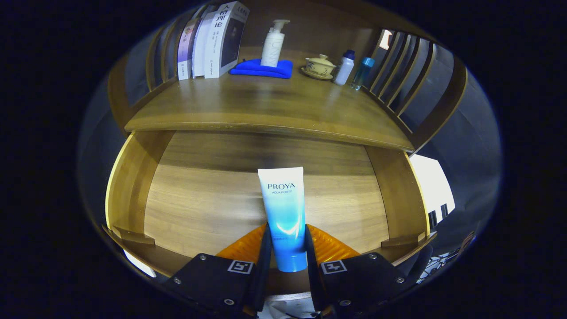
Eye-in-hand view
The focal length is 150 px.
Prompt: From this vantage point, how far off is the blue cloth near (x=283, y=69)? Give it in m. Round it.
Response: approx. 0.26 meters

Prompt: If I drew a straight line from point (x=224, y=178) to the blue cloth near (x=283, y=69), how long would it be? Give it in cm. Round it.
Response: approx. 29 centimeters

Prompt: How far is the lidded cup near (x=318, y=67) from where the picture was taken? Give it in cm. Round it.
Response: approx. 27 centimeters

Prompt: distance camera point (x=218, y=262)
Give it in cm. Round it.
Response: approx. 6 centimeters

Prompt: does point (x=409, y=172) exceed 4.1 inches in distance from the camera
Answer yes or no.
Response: yes

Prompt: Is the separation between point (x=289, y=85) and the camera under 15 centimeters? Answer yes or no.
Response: no

